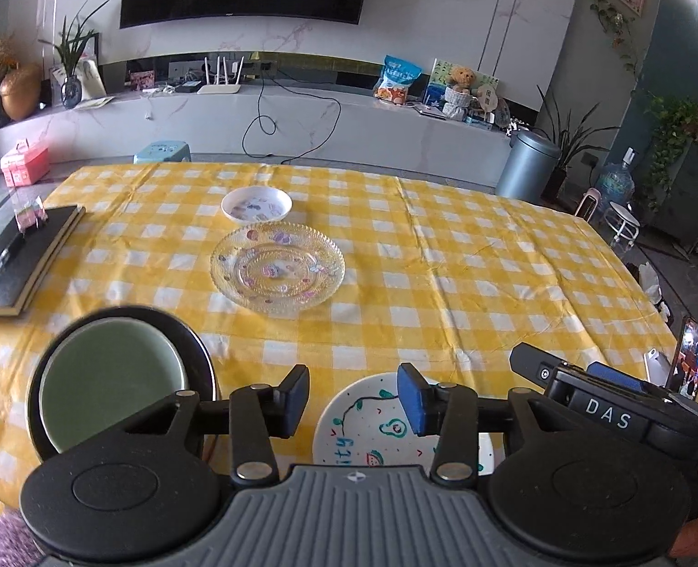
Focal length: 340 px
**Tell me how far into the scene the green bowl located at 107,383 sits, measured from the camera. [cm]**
17.3 cm

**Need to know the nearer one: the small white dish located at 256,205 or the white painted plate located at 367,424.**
the white painted plate

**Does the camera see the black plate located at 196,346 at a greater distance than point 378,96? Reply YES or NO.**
NO

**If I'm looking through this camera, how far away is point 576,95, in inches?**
60.7 in

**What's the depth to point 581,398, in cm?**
12.8 cm

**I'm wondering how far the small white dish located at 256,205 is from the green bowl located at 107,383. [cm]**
33.4 cm

